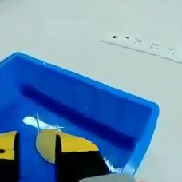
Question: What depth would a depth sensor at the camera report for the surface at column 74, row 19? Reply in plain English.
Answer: The depth is 48.5 cm.

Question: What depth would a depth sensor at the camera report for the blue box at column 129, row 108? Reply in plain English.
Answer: The depth is 18.7 cm.

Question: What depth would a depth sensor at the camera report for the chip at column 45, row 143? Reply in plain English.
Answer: The depth is 20.9 cm.

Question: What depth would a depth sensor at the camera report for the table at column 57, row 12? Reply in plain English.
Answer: The depth is 53.6 cm.

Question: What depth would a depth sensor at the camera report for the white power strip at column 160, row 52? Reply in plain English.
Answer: The depth is 35.7 cm.

